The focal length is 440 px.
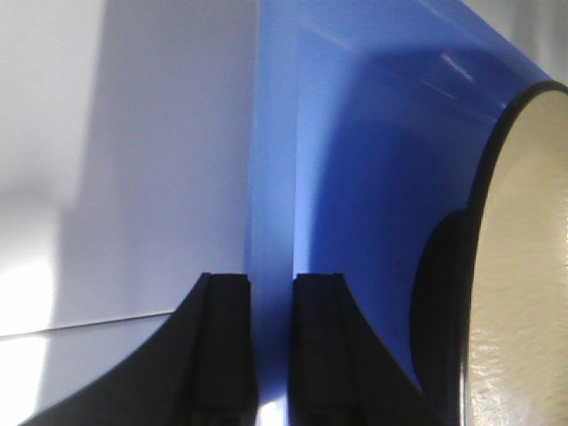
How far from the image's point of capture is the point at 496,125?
14.9 centimetres

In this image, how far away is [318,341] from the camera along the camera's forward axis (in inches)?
3.06

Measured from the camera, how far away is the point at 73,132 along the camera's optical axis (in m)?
0.17

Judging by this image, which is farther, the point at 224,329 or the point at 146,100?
the point at 146,100

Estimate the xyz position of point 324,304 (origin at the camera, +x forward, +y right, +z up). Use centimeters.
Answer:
(8.8, 1.0, -2.2)

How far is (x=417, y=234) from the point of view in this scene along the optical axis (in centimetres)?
23.6

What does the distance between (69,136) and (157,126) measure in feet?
0.12

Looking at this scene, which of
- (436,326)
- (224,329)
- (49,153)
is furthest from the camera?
(436,326)

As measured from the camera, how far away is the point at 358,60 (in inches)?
8.51

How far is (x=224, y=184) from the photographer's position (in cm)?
21.7

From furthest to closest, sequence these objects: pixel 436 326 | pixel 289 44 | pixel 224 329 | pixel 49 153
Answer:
pixel 436 326
pixel 49 153
pixel 289 44
pixel 224 329

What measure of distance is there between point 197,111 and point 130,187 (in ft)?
0.16

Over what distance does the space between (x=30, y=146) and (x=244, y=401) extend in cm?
13.1

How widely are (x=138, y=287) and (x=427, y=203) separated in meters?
0.15

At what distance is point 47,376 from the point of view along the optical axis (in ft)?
0.55

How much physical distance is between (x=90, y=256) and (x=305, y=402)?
136 mm

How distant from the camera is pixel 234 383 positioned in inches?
2.77

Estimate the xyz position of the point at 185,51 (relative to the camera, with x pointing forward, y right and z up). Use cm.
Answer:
(19.9, -4.0, 6.4)

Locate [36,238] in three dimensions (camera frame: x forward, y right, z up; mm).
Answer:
(162, -87, -16)

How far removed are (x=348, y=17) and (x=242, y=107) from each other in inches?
2.57

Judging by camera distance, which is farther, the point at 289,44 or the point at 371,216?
the point at 371,216

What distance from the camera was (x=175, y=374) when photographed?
65 millimetres

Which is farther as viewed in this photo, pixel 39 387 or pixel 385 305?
pixel 385 305
